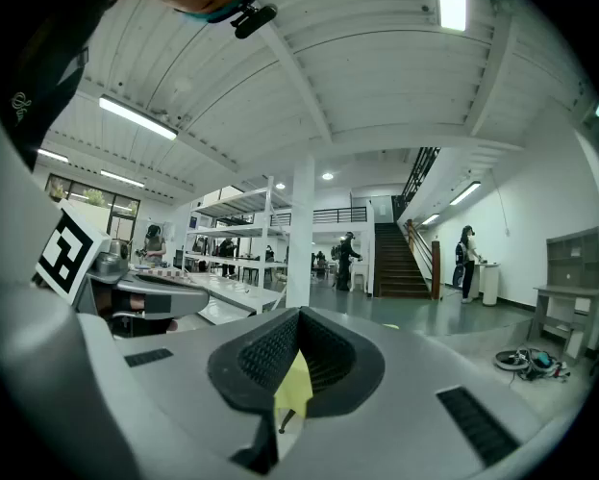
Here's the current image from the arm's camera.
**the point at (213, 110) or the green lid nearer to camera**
Green lid not visible.

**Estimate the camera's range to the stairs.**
Approx. 3.66 meters.

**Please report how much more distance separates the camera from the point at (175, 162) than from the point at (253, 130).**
Approx. 0.54 meters.

